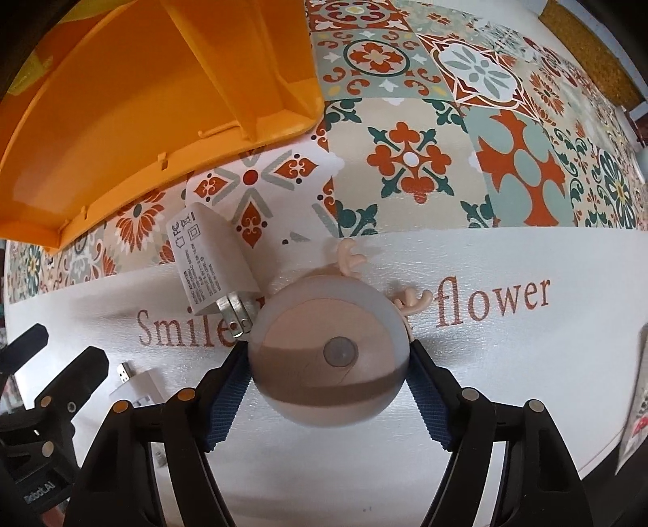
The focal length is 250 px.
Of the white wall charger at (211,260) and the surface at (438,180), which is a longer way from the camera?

surface at (438,180)

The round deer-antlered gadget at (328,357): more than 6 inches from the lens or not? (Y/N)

N

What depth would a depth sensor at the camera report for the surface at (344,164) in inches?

5.0

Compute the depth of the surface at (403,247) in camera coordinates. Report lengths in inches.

4.9

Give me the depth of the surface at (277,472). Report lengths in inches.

4.8

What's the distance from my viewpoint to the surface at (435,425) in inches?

2.8

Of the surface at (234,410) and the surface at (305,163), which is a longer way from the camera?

surface at (305,163)

